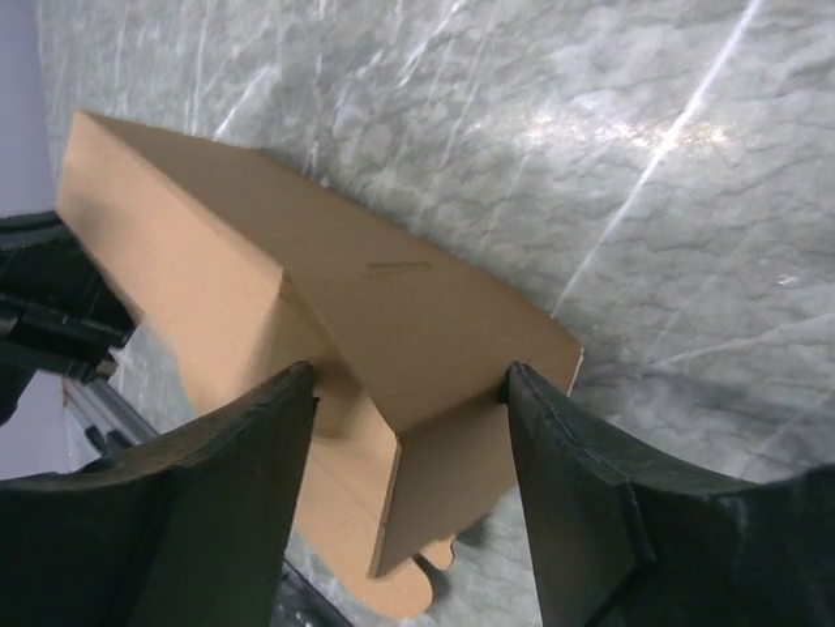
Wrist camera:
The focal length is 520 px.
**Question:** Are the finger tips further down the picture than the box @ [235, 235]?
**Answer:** yes

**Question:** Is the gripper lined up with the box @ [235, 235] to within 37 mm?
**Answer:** no

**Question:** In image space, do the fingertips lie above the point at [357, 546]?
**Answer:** yes

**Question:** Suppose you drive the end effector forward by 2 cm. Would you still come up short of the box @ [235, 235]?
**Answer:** yes

